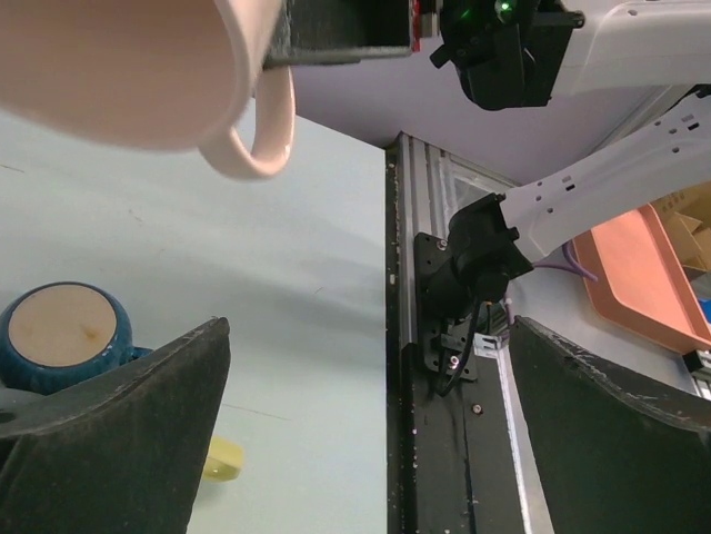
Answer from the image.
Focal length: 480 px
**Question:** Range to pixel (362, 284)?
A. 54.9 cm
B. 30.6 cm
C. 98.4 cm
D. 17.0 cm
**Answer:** A

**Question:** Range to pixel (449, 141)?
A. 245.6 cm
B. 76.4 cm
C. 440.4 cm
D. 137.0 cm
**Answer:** B

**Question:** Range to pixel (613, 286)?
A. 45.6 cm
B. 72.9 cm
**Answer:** B

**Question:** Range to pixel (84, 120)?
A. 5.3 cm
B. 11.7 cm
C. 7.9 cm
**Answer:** B

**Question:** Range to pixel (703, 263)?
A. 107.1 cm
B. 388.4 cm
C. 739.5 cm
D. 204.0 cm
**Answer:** D

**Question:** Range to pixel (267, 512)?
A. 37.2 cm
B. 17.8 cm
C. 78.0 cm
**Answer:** A

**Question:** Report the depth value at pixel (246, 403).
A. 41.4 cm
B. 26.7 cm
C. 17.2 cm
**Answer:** A

